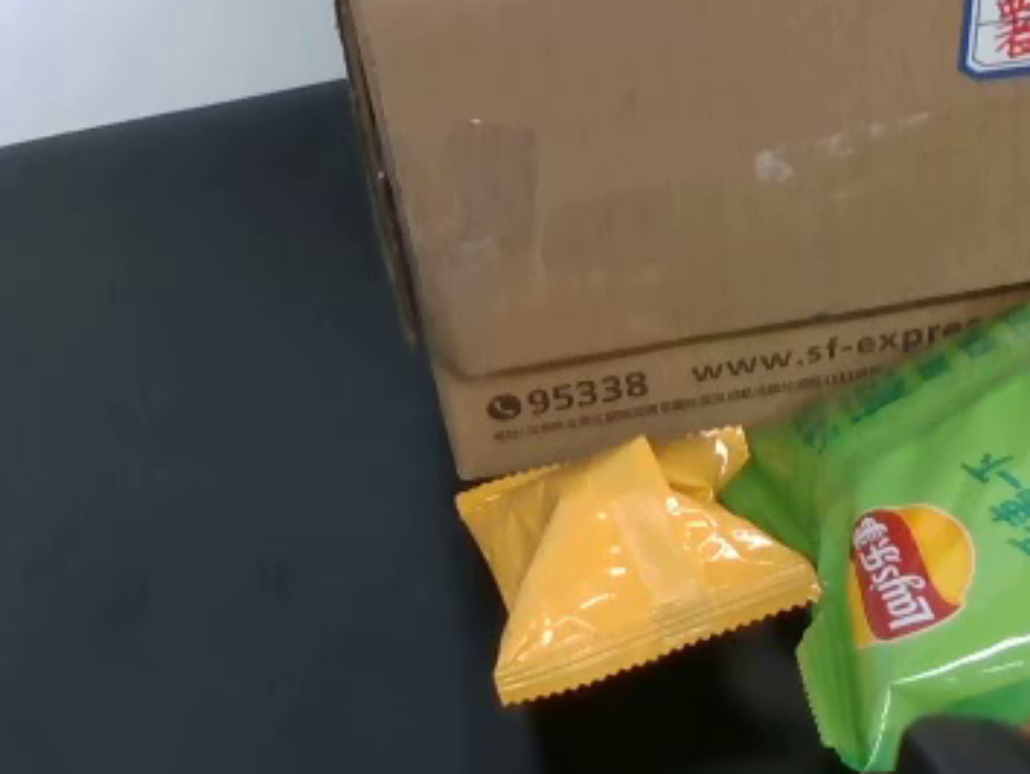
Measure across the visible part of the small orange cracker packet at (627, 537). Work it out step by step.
True size: about 4.9 cm
Endpoints: (602, 454), (663, 655)
Apparent size = sqrt((663 - 602)^2 + (655 - 454)^2) = 210 px
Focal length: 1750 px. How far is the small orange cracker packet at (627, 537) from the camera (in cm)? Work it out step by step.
Distance from the camera = focal length * true size / apparent size = 1750 * 4.9 / 210 = 40.8 cm
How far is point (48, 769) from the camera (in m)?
0.403
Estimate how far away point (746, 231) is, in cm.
38.3
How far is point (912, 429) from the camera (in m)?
0.365
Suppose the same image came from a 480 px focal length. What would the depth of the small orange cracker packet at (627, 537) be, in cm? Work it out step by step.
Distance from the camera = focal length * true size / apparent size = 480 * 4.9 / 210 = 11.2 cm
